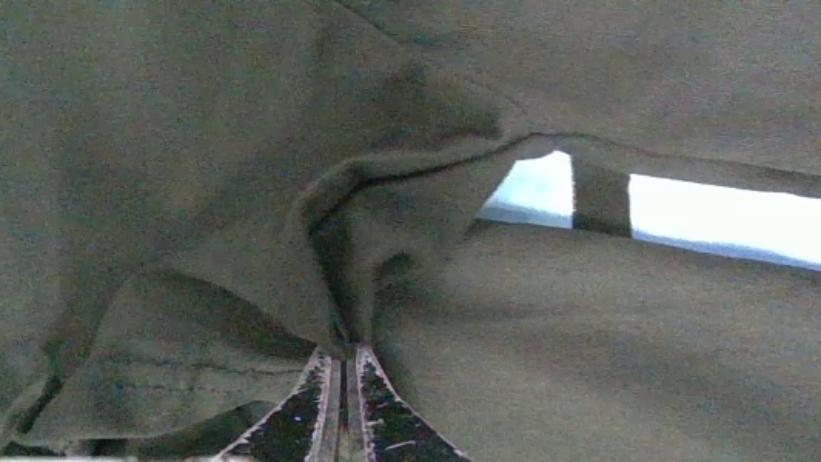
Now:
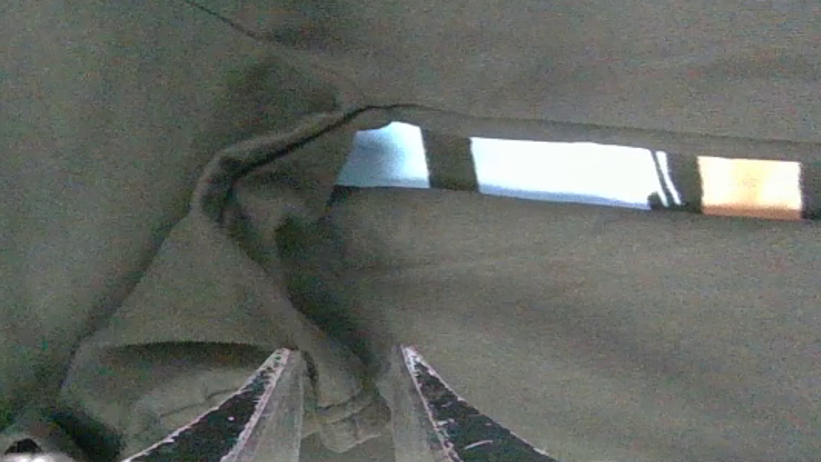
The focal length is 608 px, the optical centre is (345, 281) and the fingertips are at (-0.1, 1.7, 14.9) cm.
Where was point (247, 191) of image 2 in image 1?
[359, 212]
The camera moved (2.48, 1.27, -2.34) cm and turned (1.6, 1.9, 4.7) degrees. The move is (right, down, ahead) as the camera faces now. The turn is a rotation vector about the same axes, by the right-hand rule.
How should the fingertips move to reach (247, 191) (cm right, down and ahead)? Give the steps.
Same point in image 1: (359, 212)
Lens distortion: small
Corrected for the turn = (359, 212) rotated by (-1.6, -1.9, -4.7) degrees = (334, 229)
Parallax in x = 334 − 247 = 87 px
Pixels from centre = 334 − 345 = -11 px
Depth = (focal length × move right − pixels from centre × move ahead) / parallax = (608 × 2.48 − (-11) × (-2.34)) / 87 = (1507.84 − 25.74) / 87 = 1482.1 / 87 = 17.0 cm
Right of the camera = (x − centre x) × depth / focal length = (247 − 345) × 17.0 / 608 = -2.7 cm
Down from the camera = (y − centre y) × depth / focal length = (191 − 281) × 17.0 / 608 = -2.5 cm
From the fingertips = (right, down, depth) − fingertips = (-2.7, -2.5, 17.0) − (-0.1, 1.7, 14.9) = (-2.6, -4.2, 2.1) cm
Between the fingers? no
